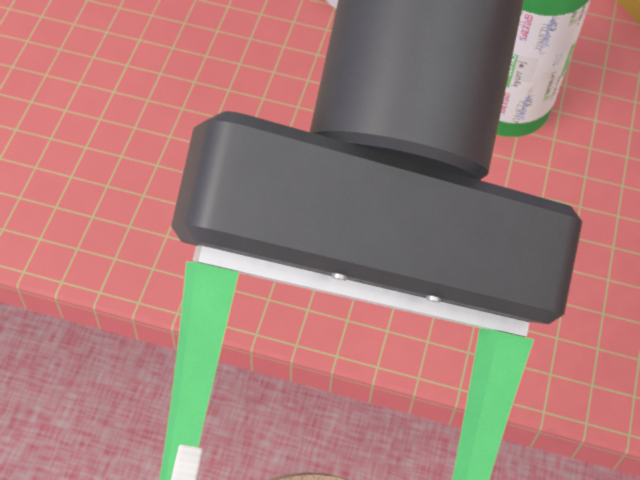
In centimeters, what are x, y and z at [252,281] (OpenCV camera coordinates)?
(-4.0, 2.5, 62.4)

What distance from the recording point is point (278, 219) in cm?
32.2

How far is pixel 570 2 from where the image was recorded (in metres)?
0.586

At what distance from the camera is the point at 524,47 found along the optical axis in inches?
24.28

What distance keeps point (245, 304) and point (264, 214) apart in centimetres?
29.9

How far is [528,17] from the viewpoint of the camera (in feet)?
1.957

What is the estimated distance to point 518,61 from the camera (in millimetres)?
627

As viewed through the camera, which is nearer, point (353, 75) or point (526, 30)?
point (353, 75)

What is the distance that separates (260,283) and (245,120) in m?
0.309

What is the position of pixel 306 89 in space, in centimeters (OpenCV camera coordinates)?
(-0.9, -10.0, 70.3)

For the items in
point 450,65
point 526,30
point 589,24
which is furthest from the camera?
point 589,24

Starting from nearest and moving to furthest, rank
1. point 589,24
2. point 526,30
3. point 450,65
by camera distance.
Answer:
1. point 450,65
2. point 526,30
3. point 589,24

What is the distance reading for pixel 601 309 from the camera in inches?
24.51

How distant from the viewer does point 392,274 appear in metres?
0.336

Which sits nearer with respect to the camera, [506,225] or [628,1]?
[506,225]

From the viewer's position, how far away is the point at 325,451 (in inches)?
56.14

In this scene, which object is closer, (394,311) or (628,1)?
(394,311)

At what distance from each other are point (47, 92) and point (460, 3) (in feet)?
1.398

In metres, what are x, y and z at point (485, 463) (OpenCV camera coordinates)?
(0.057, 0.077, 0.363)

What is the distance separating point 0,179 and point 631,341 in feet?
1.294

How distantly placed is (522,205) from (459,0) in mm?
71

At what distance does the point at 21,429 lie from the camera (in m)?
1.426

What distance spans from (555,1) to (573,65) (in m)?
0.147
